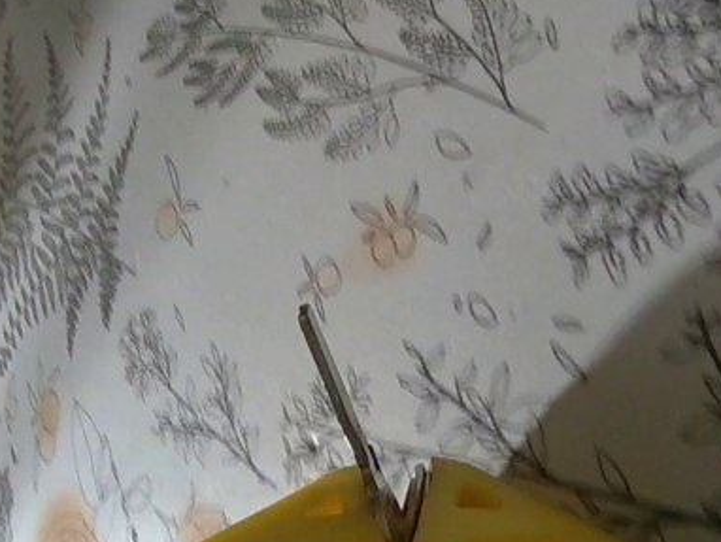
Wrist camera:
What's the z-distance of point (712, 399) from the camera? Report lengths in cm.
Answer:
approximately 7.6 cm
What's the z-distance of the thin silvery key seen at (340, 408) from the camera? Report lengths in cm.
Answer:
approximately 11.2 cm
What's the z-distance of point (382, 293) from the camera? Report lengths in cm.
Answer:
approximately 11.0 cm
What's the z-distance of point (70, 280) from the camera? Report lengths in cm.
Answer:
approximately 18.6 cm
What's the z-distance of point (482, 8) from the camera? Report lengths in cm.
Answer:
approximately 10.1 cm
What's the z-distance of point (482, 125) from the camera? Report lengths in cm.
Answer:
approximately 9.9 cm
